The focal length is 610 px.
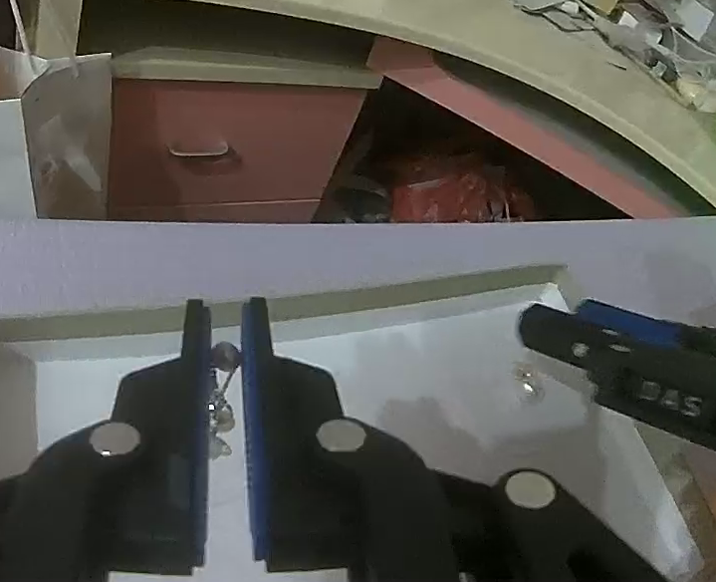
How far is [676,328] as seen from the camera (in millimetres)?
256

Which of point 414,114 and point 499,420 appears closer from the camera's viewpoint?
point 499,420

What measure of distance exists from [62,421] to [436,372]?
164 mm

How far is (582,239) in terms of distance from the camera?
15.95 inches

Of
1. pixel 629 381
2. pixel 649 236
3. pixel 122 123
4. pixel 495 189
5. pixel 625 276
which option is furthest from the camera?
pixel 495 189

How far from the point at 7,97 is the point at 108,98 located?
10.0 centimetres

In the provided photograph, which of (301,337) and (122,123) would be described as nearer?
(301,337)

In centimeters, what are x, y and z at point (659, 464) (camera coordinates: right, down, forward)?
(17.0, 10.2, 30.4)

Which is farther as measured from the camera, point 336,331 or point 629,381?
point 336,331

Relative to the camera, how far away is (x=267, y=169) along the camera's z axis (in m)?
0.72

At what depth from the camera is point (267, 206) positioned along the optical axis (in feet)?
2.54

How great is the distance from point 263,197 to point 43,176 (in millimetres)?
325

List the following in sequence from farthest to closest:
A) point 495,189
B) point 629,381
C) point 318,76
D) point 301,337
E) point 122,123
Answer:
point 495,189 → point 318,76 → point 122,123 → point 301,337 → point 629,381

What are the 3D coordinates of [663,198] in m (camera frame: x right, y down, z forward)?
(0.375, -0.091, 0.673)

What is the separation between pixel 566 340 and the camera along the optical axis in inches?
9.11

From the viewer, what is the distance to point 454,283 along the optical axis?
0.29 metres

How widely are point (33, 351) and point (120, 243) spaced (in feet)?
0.24

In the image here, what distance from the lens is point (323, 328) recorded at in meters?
0.27

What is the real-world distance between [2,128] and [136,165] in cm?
22.7

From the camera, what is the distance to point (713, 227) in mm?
514

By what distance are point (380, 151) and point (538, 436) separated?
2.621 feet

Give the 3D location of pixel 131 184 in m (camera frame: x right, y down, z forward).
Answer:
(-0.250, -0.115, 0.641)

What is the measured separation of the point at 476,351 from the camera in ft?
0.99
